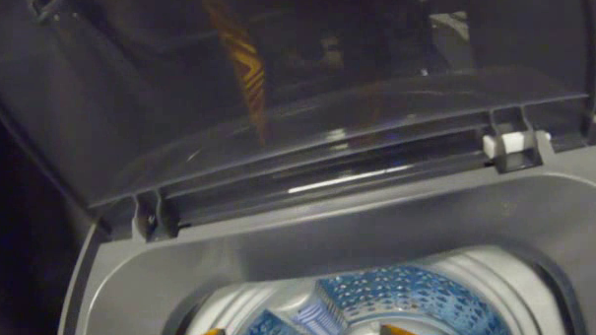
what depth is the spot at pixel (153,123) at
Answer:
About 18.2 centimetres.
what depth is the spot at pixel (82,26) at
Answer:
About 12.7 centimetres.
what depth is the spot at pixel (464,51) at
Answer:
About 14.4 centimetres.
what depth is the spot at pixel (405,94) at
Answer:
About 16.8 centimetres.
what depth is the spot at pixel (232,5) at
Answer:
About 13.1 centimetres.
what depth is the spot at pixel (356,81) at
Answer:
About 16.5 centimetres.
